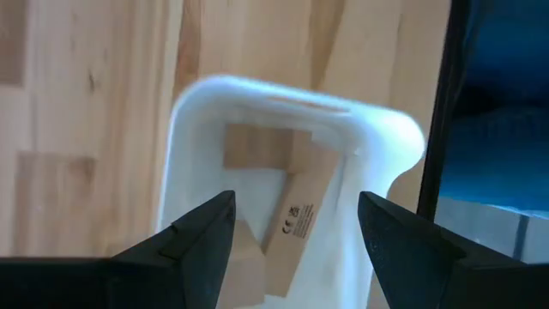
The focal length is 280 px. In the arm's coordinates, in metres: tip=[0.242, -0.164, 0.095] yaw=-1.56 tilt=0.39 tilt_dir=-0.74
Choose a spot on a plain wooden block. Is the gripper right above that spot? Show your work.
Plain wooden block: at (296, 225)
Spot straight below the gripper: (250, 171)
Gap right in the image ≈ 0.033 m
Gap up in the image ≈ -0.041 m
Image right, in the arm's axes = (cos(yaw), sin(yaw)) = (cos(-1.56), sin(-1.56)) = (0.011, -1.000)
Image up, in the arm's axes = (-sin(yaw), cos(yaw)) = (1.000, 0.011)
Move = gap right × image right + gap up × image up = 0.033 × (0.011, -1.000) + (-0.041) × (1.000, 0.011) = (-0.041, -0.033) m
New position = tip + move = (0.242, -0.164) + (-0.041, -0.033) = (0.201, -0.197) m
Distance to move = √((-0.041)² + (-0.033)²) = 0.053 m
Lined up (within 0.02 m)? 0.053 ≥ 0.02, so no
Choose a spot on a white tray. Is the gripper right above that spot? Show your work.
White tray: at (388, 146)
Spot straight below the gripper: (250, 171)
Gap right in the image ≈ 0.108 m
Gap up in the image ≈ 0.020 m
Image right, in the arm's axes = (cos(yaw), sin(yaw)) = (cos(-1.56), sin(-1.56)) = (0.011, -1.000)
Image up, in the arm's axes = (-sin(yaw), cos(yaw)) = (1.000, 0.011)
Move = gap right × image right + gap up × image up = 0.108 × (0.011, -1.000) + 0.020 × (1.000, 0.011) = (0.021, -0.108) m
New position = tip + move = (0.242, -0.164) + (0.021, -0.108) = (0.263, -0.272) m
Distance to move = √(0.021² + (-0.108)²) = 0.110 m
Lined up (within 0.02 m)? 0.110 ≥ 0.02, so no
